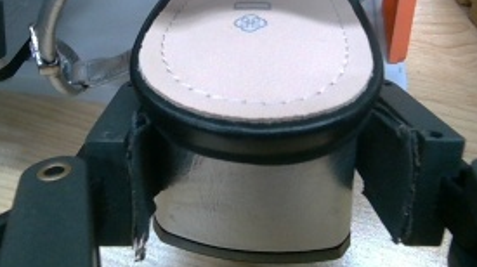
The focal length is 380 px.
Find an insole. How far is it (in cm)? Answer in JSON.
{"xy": [255, 52], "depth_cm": 8.1}
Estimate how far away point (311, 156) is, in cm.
6.8
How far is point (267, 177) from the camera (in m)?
0.071
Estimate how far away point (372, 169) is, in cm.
8.4
